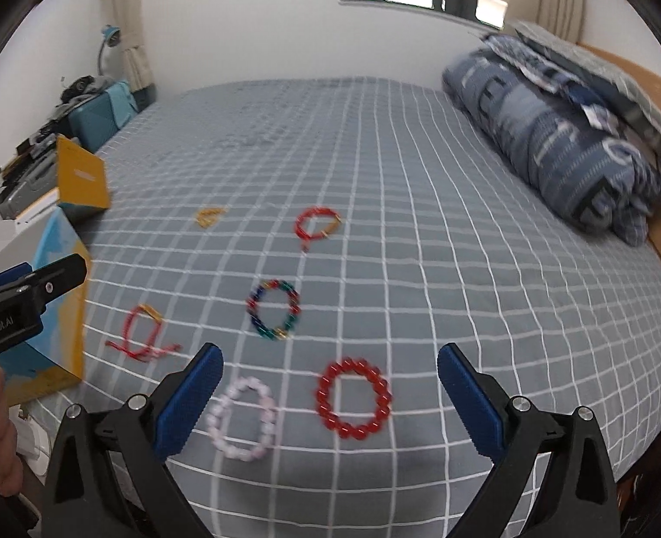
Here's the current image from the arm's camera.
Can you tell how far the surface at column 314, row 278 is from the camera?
0.307 m
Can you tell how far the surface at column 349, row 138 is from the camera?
0.627 m
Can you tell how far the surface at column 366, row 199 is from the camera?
0.423 m
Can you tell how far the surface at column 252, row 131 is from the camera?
0.667 m
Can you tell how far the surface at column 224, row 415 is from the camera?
0.198 m
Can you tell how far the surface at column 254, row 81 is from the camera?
0.936 m
